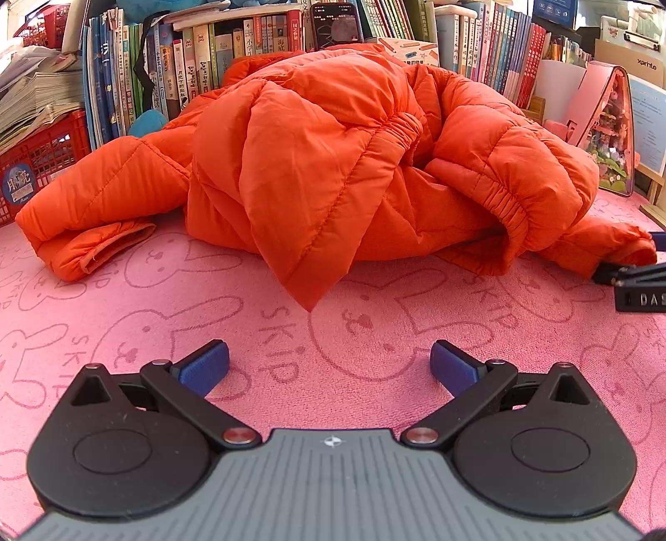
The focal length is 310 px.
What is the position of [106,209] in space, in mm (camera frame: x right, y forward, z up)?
(-198, 216, 53)

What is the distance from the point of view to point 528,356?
0.491 feet

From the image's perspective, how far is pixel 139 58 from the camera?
321mm

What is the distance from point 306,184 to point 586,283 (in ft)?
0.81

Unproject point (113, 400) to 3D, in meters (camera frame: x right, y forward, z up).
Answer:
(-0.058, 0.062, -0.035)

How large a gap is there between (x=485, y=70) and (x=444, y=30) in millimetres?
118

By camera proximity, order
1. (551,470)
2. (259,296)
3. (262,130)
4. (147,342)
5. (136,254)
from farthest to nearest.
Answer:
(136,254), (259,296), (147,342), (262,130), (551,470)

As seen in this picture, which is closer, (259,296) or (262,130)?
(262,130)

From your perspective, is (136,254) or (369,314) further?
(136,254)

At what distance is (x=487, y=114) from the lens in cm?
16.0

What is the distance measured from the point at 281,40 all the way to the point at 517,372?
0.52m

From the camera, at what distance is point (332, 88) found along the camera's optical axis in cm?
11.2

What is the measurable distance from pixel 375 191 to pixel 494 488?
10.5 cm

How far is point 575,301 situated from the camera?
183 mm

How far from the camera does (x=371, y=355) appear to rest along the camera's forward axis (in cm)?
15.6

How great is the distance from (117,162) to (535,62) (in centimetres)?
76.5

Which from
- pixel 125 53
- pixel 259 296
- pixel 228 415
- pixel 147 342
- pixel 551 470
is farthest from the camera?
pixel 125 53

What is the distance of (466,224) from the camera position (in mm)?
184

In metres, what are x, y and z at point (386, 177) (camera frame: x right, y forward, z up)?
(0.022, 0.119, 0.037)

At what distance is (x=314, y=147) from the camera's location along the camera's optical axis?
0.10m

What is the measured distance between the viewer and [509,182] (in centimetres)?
14.5

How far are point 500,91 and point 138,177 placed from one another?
2.167ft

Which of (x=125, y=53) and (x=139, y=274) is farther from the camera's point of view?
(x=125, y=53)
